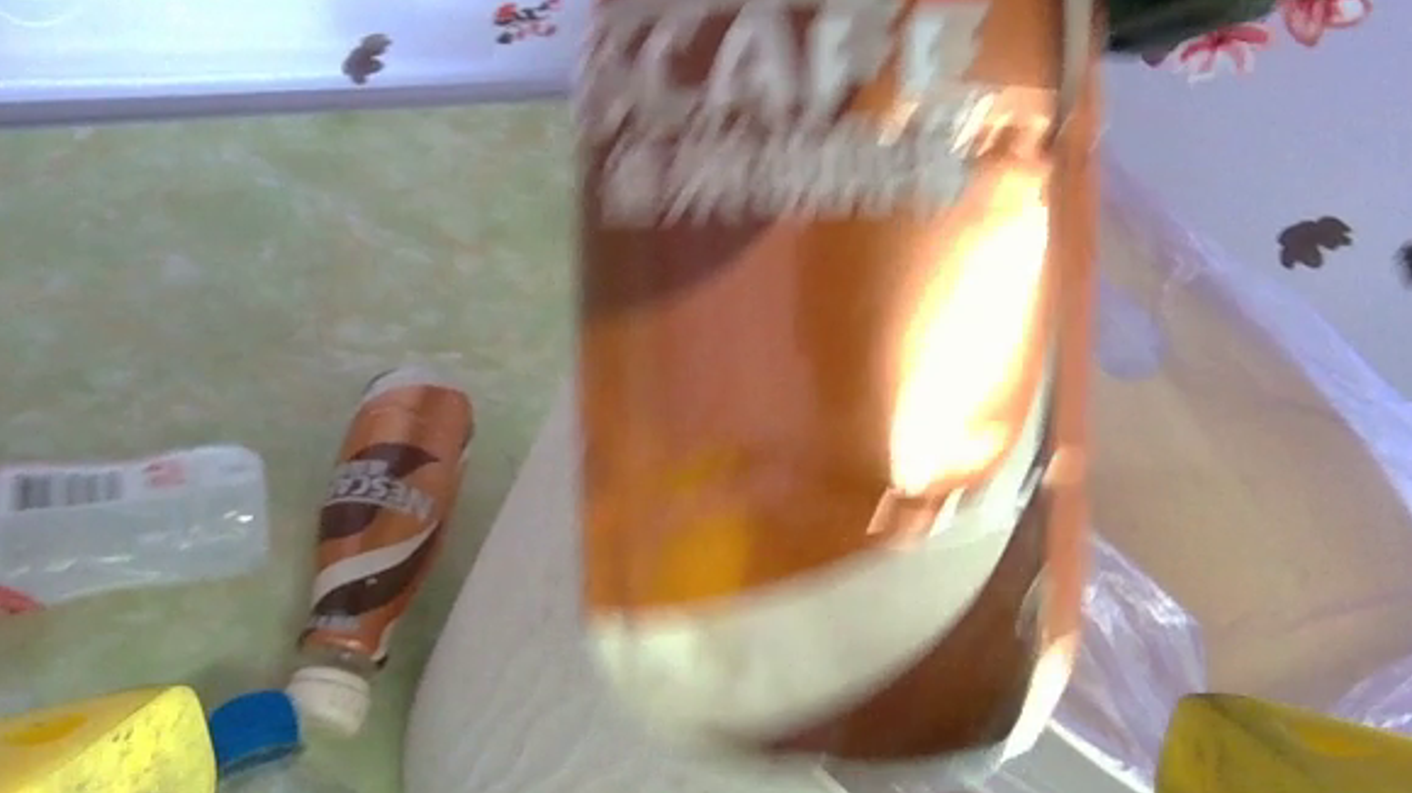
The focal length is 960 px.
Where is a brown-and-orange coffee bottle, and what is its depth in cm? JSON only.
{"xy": [836, 127], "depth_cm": 8.5}
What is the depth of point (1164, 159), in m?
0.662
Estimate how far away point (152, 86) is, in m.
0.582
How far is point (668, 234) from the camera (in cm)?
9.1
